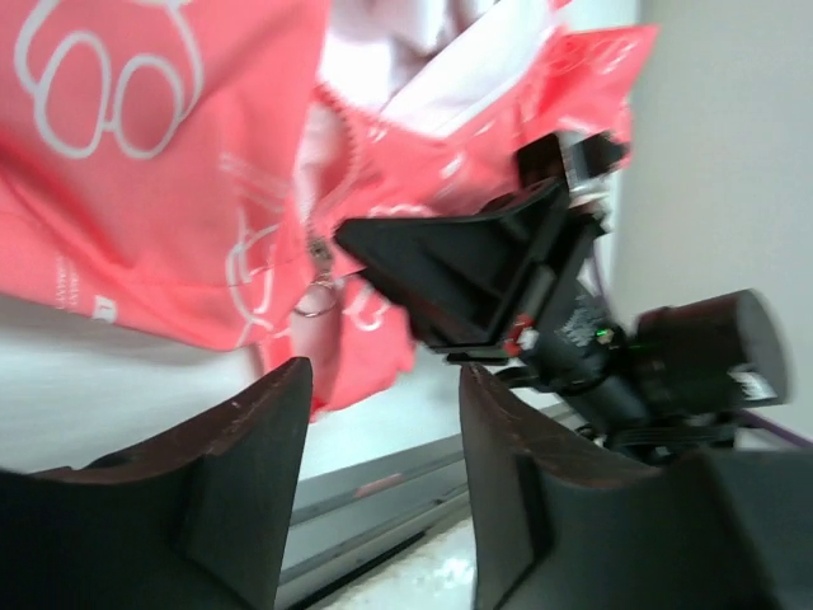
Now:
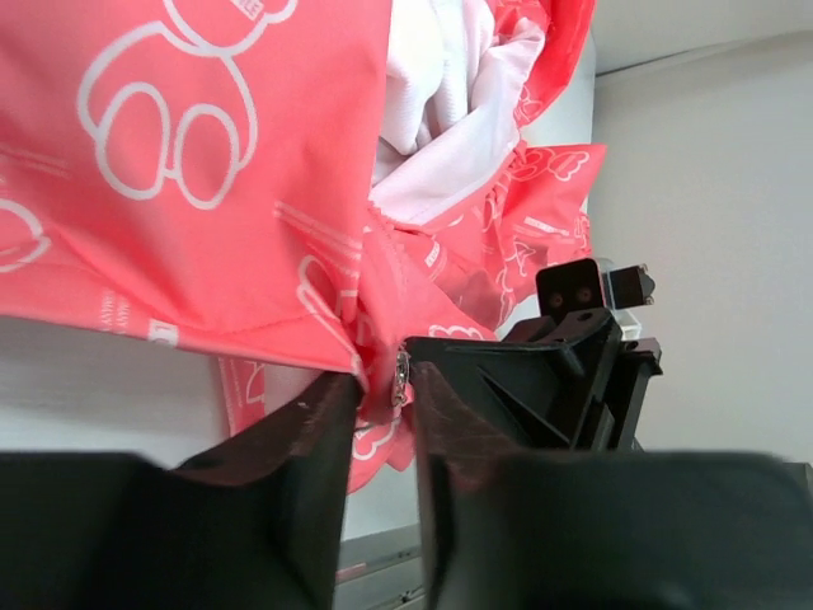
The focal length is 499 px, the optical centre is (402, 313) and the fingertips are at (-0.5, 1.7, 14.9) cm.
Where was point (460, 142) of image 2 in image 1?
[487, 38]
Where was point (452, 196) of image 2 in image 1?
[479, 101]
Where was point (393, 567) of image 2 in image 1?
[431, 473]
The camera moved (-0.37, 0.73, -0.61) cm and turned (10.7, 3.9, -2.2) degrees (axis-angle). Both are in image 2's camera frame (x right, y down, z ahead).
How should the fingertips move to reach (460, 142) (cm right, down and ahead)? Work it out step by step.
In image 1: (487, 38)
Lens distortion: small, but there's too little parallax to triangulate reliably
Depth by eye ≈ 28.3 cm
Right of the camera = (x − centre x) × depth ÷ focal length = (460 − 402) × 28.3 ÷ 499 = 3.3 cm
Down from the camera = (y − centre y) × depth ÷ focal length = (142 − 313) × 28.3 ÷ 499 = -9.7 cm
Offset = (right, down, depth) − fingertips = (3.3, -9.7, 28.3) − (-0.5, 1.7, 14.9) = (3.8, -11.4, 13.4) cm
Between the fingers? no
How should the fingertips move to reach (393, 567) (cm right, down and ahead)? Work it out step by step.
In image 1: (431, 473)
Lens distortion: small, but there's too little parallax to triangulate reliably
Depth by eye ≈ 30.7 cm
Right of the camera ≈ -0.6 cm
Down from the camera ≈ 15.8 cm
Offset = (right, down, depth) − fingertips = (-0.6, 15.8, 30.7) − (-0.5, 1.7, 14.9) = (-0.1, 14.1, 15.8) cm
Between the fingers? no
